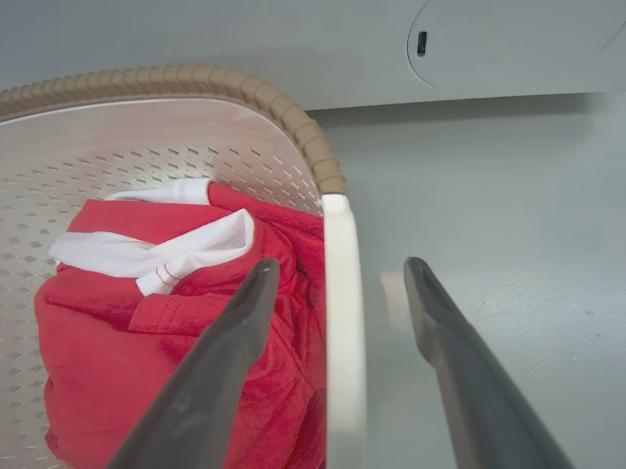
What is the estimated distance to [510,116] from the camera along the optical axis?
0.24 meters

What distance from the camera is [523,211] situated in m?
0.22

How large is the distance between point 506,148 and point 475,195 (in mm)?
47

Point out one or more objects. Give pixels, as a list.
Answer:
- pale appliance (521,39)

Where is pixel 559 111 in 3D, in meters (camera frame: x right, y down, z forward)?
(0.191, -0.097, 0.232)

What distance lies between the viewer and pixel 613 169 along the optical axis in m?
0.21

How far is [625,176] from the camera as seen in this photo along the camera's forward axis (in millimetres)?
201

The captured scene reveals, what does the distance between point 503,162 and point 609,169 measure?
0.07 metres

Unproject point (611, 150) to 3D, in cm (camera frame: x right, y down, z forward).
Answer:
(21.7, -6.2, 21.0)

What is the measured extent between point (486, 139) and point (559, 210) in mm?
77

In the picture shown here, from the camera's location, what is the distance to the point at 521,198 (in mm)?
223

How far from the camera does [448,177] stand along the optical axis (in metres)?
0.24

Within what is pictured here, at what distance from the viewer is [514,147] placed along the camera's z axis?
0.773 ft

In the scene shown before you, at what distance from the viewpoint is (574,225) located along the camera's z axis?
204mm
